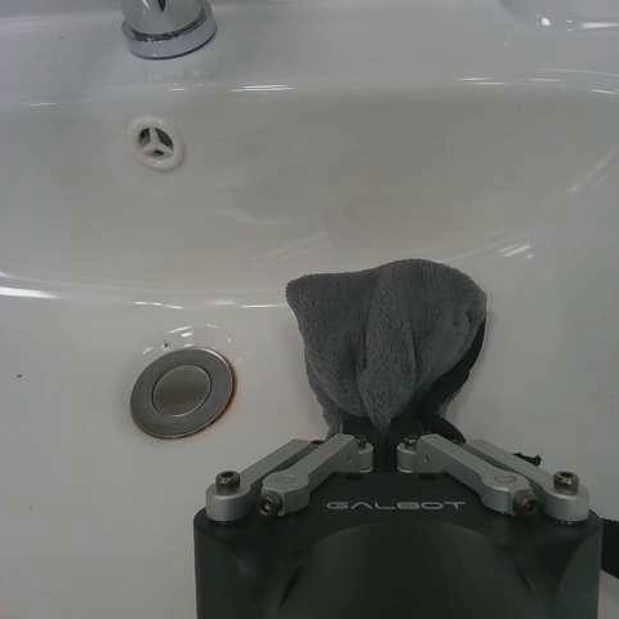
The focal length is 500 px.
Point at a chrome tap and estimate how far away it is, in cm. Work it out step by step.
Location: (165, 22)
Edges: (123, 30), (216, 30)
Size in the image = 216 - 123 = 93 px
True size: about 4.9 cm
Depth = focal length * true size / size in the image = 500 * 4.9 / 93 = 26.3 cm
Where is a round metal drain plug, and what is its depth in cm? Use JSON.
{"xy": [182, 391], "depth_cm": 28.6}
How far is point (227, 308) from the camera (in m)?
0.308
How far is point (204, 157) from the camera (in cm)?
26.6
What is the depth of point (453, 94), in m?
0.235
